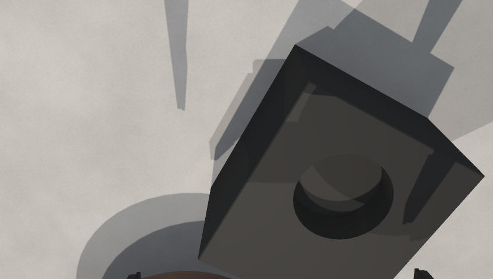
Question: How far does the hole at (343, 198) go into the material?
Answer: Approx. 0.7 inches

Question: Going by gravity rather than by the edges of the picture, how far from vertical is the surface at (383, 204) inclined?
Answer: Approx. 0 deg

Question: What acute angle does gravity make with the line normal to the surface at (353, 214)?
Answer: Approx. 90 deg

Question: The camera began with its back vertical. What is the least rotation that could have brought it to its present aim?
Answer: Approx. 65 deg

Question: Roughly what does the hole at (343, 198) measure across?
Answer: Approx. 1.5 inches

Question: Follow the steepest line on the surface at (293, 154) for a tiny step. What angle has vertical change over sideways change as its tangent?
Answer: Approx. 0 deg

